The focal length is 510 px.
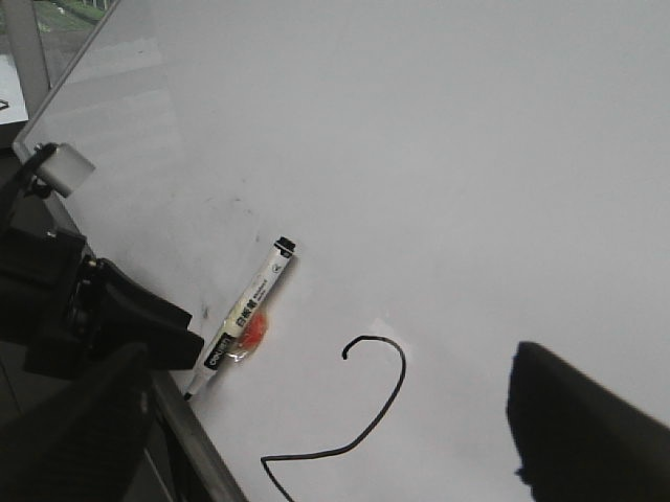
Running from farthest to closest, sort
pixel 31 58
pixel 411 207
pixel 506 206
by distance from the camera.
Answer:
pixel 31 58 → pixel 411 207 → pixel 506 206

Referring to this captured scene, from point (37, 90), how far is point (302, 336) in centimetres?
66.5

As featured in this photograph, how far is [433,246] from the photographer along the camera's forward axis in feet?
1.066

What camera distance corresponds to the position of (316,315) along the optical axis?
1.170 ft

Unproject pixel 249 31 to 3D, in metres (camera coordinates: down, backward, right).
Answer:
(-0.217, -0.536, -0.093)

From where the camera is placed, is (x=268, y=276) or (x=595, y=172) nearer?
(x=595, y=172)

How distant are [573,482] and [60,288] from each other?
0.899 ft

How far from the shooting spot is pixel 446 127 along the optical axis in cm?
35.4

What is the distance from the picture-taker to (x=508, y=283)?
0.290 meters

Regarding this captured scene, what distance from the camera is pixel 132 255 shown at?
20.07 inches

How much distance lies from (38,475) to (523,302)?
10.02 inches

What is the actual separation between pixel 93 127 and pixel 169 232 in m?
0.265

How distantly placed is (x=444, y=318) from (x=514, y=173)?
98 mm

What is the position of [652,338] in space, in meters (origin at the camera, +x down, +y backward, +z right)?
(0.046, -0.242, 0.147)

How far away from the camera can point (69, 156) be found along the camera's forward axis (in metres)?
0.282

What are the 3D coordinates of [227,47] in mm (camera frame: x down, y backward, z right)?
(-205, -549, -119)

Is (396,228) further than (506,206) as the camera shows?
Yes

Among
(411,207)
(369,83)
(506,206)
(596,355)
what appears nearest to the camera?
(596,355)

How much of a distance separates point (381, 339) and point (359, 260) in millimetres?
59

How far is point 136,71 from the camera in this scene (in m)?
0.647

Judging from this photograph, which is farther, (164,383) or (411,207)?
(164,383)

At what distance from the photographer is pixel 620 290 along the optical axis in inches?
10.11

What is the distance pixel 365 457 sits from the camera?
30.0 centimetres
